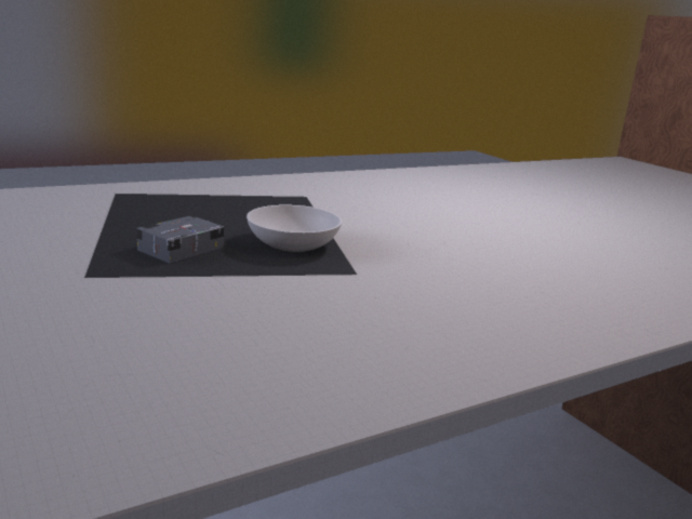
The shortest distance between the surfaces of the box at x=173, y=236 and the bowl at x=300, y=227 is 3.6 centimeters.
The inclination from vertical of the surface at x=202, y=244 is 0 deg.
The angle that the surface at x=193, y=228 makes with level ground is 2 deg.
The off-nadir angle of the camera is 70 deg.
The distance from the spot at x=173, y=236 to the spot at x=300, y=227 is 21.6 centimeters.
